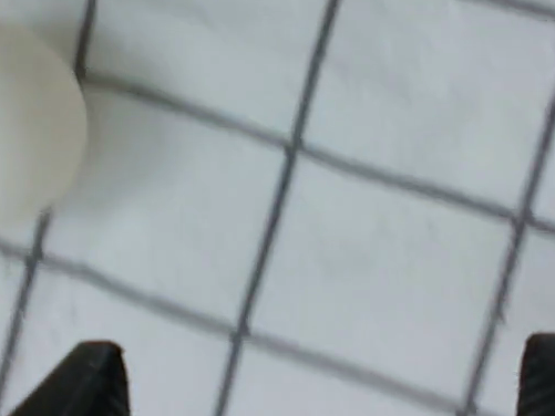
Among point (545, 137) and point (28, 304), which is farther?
point (28, 304)

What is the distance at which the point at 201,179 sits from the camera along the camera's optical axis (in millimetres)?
214

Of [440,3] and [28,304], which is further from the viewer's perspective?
[28,304]

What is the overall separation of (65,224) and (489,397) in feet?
0.321

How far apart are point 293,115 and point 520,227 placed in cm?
5.2

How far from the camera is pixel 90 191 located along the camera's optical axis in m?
0.218

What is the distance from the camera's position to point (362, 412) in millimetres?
218

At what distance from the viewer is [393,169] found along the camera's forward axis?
0.208m

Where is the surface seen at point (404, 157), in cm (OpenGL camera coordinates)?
(2.6, 1.0, -20.8)

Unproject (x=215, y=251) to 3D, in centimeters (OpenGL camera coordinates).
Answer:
(-1.3, -0.9, -21.6)

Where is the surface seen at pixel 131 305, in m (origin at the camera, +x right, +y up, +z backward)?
(-0.032, -0.021, -0.221)

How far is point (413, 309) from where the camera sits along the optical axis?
0.213 m

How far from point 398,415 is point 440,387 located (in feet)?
0.036

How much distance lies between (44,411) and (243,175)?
0.119 meters

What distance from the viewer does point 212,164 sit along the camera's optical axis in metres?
0.213

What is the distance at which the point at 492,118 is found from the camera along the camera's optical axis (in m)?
0.204

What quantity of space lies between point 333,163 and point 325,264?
2.2cm

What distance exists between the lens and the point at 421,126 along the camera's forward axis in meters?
0.206

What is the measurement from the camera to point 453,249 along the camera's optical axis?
0.688 feet

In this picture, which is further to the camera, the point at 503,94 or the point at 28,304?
the point at 28,304

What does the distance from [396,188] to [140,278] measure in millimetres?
59
